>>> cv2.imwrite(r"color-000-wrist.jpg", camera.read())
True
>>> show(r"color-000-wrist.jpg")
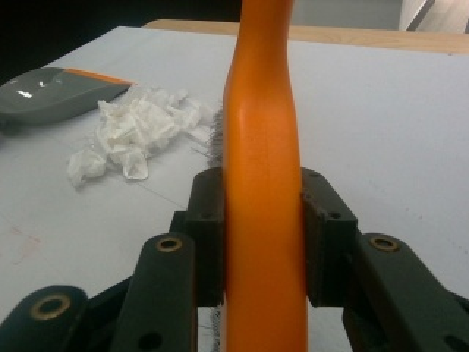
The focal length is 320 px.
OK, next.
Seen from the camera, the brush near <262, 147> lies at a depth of ninety-one millimetres.
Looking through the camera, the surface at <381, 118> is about two hundred eighty-seven millimetres away.
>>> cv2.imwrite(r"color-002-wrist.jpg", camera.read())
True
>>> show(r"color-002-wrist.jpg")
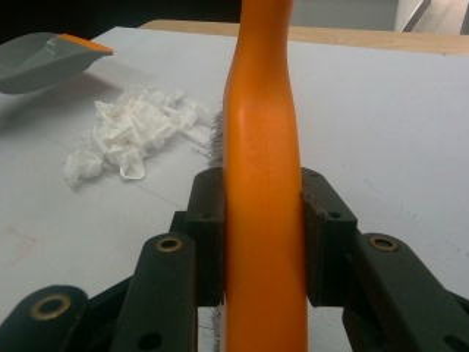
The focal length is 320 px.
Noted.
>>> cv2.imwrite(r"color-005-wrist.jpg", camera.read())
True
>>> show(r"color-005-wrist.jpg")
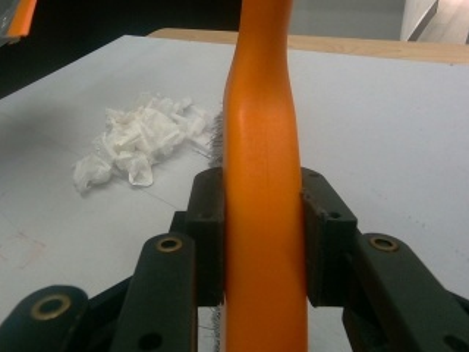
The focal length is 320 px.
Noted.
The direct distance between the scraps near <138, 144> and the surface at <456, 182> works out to two hundred sixty-one millimetres.
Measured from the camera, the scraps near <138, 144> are two hundred ninety-eight millimetres away.
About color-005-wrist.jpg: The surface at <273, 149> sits ninety-two millimetres from the camera.
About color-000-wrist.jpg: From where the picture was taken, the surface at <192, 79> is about four hundred thirteen millimetres away.
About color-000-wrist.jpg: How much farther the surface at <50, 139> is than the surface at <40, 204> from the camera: eighty-one millimetres.
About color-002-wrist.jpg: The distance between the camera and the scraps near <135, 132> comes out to two hundred ninety-five millimetres.
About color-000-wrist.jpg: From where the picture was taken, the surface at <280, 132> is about ninety-two millimetres away.
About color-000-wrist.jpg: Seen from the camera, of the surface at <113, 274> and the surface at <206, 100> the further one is the surface at <206, 100>.
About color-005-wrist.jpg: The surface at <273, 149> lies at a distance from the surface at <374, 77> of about three hundred nineteen millimetres.
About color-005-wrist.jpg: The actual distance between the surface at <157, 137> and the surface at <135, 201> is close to sixty-seven millimetres.
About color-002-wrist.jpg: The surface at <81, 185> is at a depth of two hundred ninety-five millimetres.
